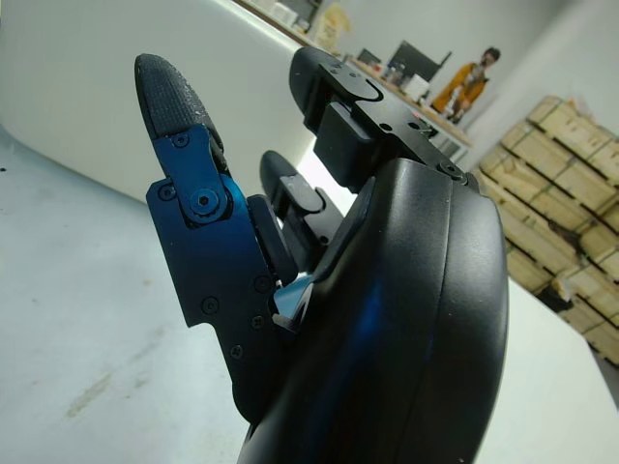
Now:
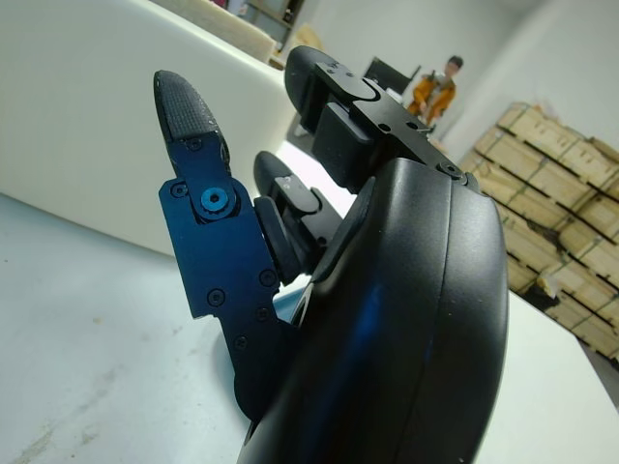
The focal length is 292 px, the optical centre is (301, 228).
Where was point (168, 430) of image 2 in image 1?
[209, 382]
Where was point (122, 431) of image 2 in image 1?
[170, 379]
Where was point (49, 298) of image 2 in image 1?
[105, 259]
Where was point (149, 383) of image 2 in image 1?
[192, 340]
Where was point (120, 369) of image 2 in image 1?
[167, 326]
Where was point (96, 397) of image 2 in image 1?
[147, 348]
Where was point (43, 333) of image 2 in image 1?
[100, 290]
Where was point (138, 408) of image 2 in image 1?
[183, 360]
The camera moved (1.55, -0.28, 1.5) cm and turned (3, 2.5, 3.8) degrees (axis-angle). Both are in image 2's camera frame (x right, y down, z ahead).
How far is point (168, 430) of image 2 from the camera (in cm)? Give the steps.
In image 1: (209, 382)
Lens distortion: small
With the camera's turn undone = (209, 382) rotated by (-3, -2.5, -3.8) degrees = (203, 411)
Parallax in x = 203 − 168 = 35 px
Pixels from centre = 203 − 301 = -98 px
Depth = (focal length × move right − pixels from centre × move ahead) ÷ parallax = (292 × 1.55 − (-98) × 1.5) ÷ 35 = (452.6 − (-147)) ÷ 35 = 599.6 ÷ 35 = 17.1 cm
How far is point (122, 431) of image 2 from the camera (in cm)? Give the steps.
In image 1: (170, 379)
Lens distortion: small
With the camera's turn undone = (170, 379) rotated by (-3, -2.5, -3.8) degrees = (162, 412)
Parallax in x = 162 − 122 = 40 px
Pixels from centre = 162 − 301 = -139 px
Depth = (focal length × move right − pixels from centre × move ahead) ÷ parallax = (292 × 1.55 − (-139) × 1.5) ÷ 40 = (452.6 − (-208.5)) ÷ 40 = 661.1 ÷ 40 = 16.5 cm
